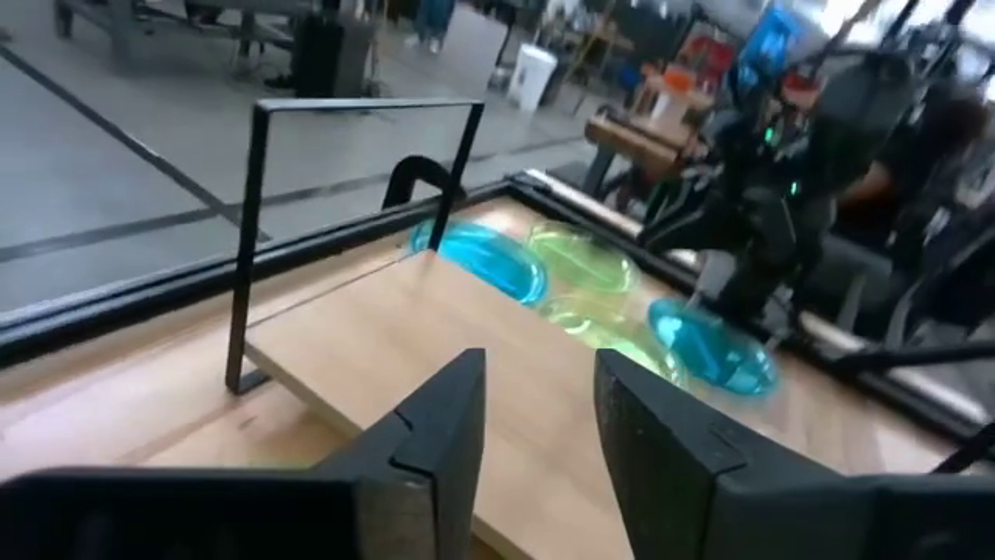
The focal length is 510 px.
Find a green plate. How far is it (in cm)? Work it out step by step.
Location: (582, 262)
Opposite edges: (529, 235), (636, 284)
Span in pixels = √((636 - 529)² + (284 - 235)²) = 118 px
Physical span ≈ 15.2 cm
Distance = focal length · physical span / span in pixels = 510 · 15.2 / 118 = 65.7 cm
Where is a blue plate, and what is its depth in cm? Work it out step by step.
Location: (720, 355)
Opposite edges: (648, 320), (776, 380)
Span in pixels = √((776 - 648)² + (380 - 320)²) = 141 px
Physical span ≈ 15.0 cm
Distance = focal length · physical span / span in pixels = 510 · 15.0 / 141 = 54.3 cm
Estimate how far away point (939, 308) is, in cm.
161.6
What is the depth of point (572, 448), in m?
0.307
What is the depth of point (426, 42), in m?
5.738
